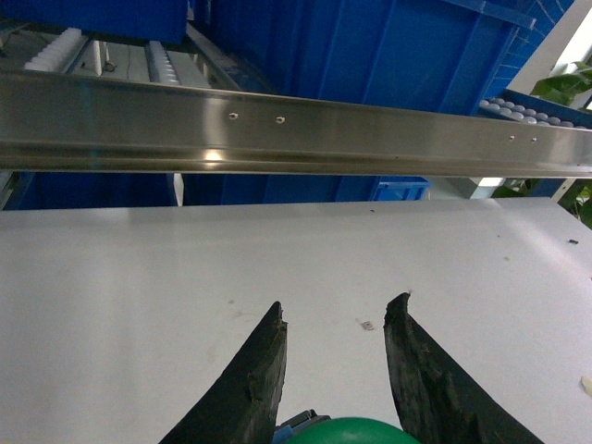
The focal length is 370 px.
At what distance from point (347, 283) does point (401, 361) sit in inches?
15.78

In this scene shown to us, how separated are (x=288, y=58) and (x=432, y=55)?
190 millimetres

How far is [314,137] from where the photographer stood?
0.443 metres

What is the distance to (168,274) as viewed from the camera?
0.421 m

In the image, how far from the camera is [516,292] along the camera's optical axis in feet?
1.854

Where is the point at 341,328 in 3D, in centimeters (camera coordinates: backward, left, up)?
(-41.9, -4.6, -11.7)

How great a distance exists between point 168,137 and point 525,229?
26.68 inches

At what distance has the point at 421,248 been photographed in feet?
1.931

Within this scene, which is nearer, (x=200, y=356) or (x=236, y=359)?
(x=236, y=359)

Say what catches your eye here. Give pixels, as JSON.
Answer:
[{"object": "green button", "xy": [356, 431]}]

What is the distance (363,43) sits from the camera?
441 millimetres

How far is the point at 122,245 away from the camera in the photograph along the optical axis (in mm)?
437

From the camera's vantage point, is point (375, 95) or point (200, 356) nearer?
point (200, 356)

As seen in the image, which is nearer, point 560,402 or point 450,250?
point 560,402

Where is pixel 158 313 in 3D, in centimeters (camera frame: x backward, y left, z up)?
(-38.2, 14.6, -9.1)

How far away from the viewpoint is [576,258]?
0.688 metres

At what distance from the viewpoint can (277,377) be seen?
86 millimetres

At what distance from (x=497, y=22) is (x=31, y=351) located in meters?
0.647
